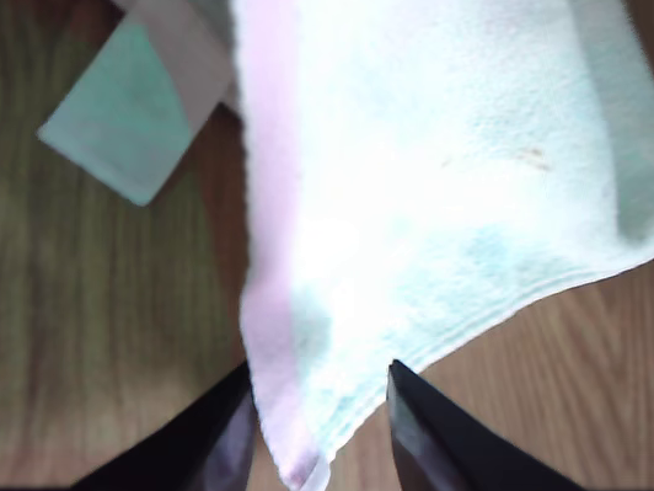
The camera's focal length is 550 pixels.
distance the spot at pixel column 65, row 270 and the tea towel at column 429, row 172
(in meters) The spot at pixel column 65, row 270 and the tea towel at column 429, row 172 sit about 0.108 m from each other.
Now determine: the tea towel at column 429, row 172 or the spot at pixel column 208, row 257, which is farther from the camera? Of the pair the tea towel at column 429, row 172 and the spot at pixel column 208, row 257, the one farther out is the tea towel at column 429, row 172.
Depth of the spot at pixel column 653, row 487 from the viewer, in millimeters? Looking through the camera, the spot at pixel column 653, row 487 is about 202 mm away.
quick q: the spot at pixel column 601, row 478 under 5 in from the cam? No.
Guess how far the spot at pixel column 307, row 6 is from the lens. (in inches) The estimated depth of the spot at pixel column 307, row 6 from the camera is 6.4 in.
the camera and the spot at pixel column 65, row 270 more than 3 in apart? Yes.
